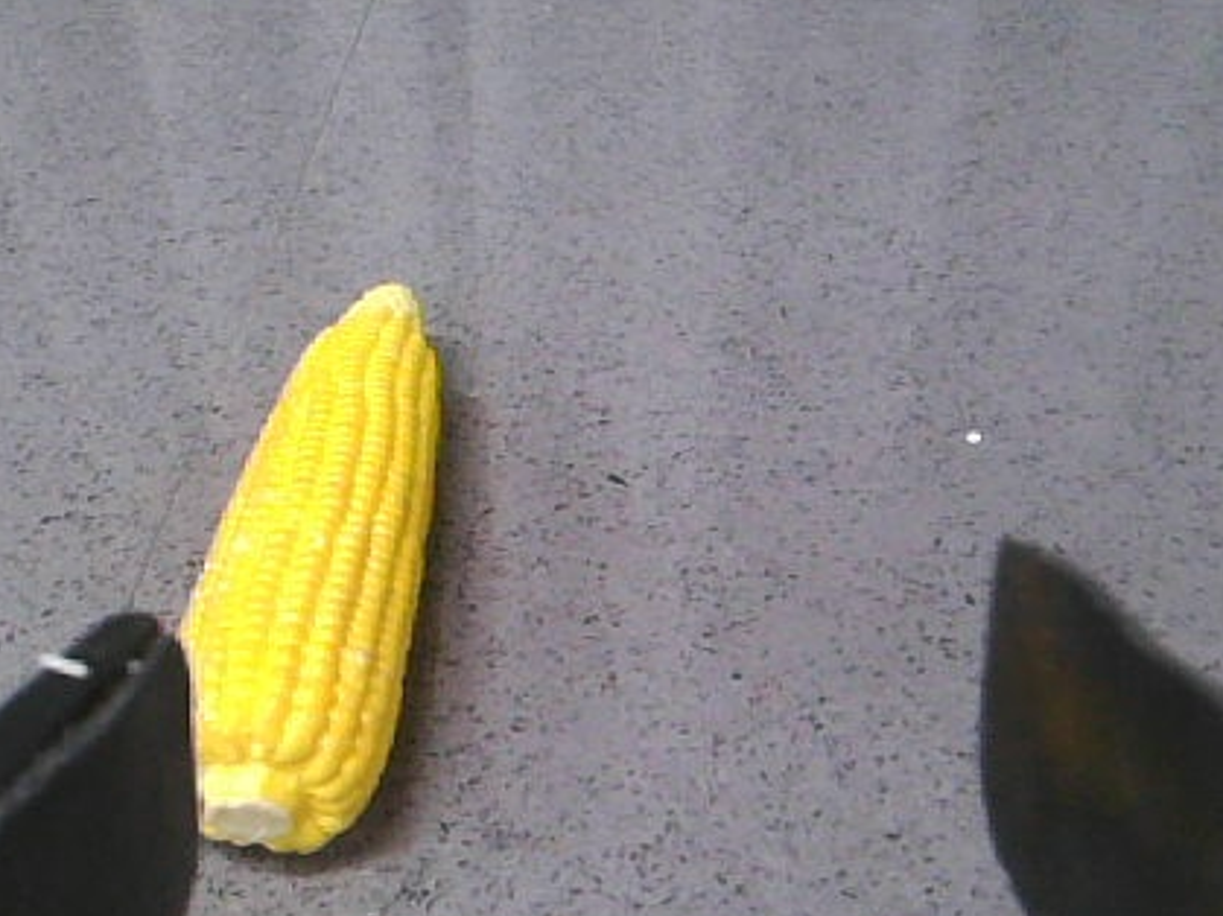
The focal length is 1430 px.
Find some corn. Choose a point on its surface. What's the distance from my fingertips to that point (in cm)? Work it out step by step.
Where the fingertips would meet: at (605, 707), depth ≈ 11.7 cm
Corn: at (302, 611), depth ≈ 30.6 cm
Ahead = object depth - fingertip depth = 30.6 - 11.7 = 18.9 cm
Right of the fingertips ≈ -6.0 cm
Down from the fingertips ≈ 3.1 cm
Distance = √(ahead² + right² + down²) = √(18.9² + (-6.0)² + 3.1²) = 20.1 cm
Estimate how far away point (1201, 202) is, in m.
0.529
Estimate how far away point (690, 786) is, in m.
0.326
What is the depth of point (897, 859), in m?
0.312
